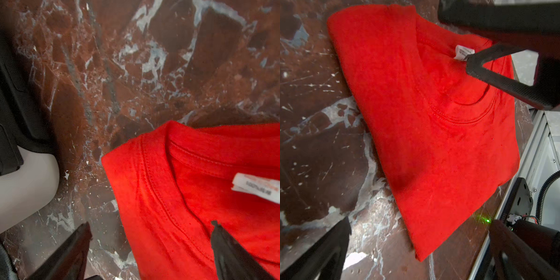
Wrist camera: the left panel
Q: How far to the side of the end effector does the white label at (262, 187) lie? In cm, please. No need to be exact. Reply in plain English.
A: Relative to the jaws, the side-to-side position of the white label at (262, 187) is 7 cm right.
